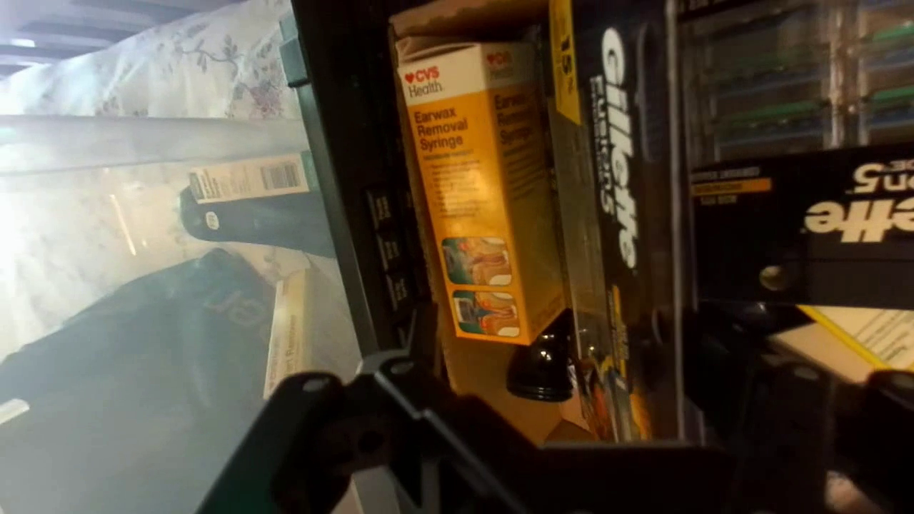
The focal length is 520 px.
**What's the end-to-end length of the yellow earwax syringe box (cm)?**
13.1 centimetres

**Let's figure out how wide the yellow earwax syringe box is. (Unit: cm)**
5.5 centimetres

